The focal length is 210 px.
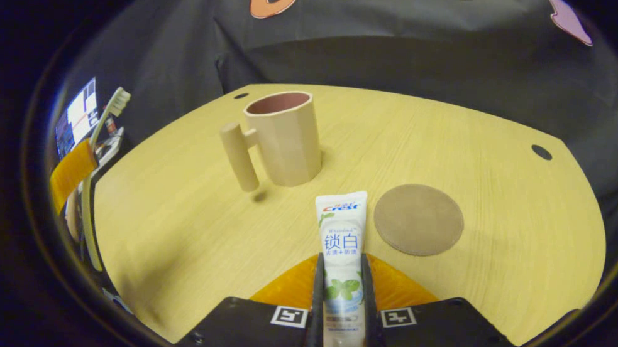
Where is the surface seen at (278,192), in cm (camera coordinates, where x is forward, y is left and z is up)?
(22.8, 3.6, -2.4)

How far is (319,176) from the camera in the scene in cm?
23.6

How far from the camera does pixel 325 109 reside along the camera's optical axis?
39.8 centimetres

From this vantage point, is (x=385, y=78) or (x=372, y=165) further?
(x=385, y=78)

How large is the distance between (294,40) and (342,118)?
434mm

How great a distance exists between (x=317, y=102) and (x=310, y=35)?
300 millimetres

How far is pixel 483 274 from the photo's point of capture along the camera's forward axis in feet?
0.323

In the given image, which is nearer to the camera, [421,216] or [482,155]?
[421,216]

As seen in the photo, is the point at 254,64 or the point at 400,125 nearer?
the point at 400,125

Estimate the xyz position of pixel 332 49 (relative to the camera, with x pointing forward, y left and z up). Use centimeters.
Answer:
(47.5, -4.9, 40.5)

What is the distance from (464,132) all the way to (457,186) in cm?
16.5

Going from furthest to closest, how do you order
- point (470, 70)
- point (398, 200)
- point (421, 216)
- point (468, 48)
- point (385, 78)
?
1. point (385, 78)
2. point (470, 70)
3. point (468, 48)
4. point (398, 200)
5. point (421, 216)

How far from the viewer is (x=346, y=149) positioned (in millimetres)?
270

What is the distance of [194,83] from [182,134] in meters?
0.651

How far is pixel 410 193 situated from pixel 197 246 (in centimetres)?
23.8

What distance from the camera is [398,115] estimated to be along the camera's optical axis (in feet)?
1.110

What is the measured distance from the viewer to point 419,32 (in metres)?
0.310

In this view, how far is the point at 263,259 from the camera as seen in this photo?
0.163 m

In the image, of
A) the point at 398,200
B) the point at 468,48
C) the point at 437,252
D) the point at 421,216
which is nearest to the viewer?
the point at 437,252

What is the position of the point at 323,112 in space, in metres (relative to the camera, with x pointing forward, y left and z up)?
(0.387, -0.026, 0.139)

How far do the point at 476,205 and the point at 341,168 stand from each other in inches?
6.53

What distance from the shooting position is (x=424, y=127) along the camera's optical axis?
0.290 meters

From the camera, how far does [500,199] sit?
147 mm
